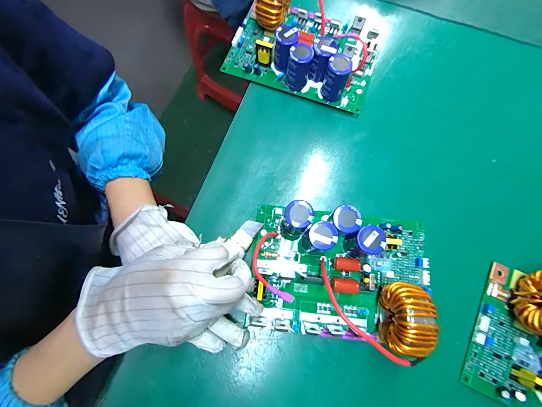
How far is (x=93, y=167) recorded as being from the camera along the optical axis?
31.2 cm

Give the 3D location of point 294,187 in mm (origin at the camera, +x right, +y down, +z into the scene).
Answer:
(29, -20, 350)

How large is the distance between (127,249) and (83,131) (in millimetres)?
152

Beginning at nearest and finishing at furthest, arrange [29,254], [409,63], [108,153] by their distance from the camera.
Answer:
[29,254]
[108,153]
[409,63]

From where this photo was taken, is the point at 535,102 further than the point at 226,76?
No

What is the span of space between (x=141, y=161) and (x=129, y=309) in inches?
7.04

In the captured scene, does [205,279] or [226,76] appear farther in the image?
[226,76]

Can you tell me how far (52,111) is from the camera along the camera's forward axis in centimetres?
22.7

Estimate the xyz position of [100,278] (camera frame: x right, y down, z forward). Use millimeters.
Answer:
(-156, 69, 257)

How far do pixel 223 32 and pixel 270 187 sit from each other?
0.689 metres

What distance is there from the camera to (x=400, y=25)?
41.8cm

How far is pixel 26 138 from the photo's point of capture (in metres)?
0.208

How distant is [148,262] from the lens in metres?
0.240

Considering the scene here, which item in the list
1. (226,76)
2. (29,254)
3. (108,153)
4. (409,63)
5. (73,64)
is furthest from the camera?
(226,76)

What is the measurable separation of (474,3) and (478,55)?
9.3cm

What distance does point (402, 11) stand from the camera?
42.6cm

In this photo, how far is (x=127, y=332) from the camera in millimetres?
236

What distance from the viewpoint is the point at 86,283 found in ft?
0.824

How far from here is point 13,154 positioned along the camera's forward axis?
19.9 centimetres

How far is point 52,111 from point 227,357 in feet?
0.923

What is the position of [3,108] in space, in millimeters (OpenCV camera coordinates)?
(-181, -64, 190)

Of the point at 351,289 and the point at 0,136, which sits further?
the point at 351,289

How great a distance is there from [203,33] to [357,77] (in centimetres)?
76.0
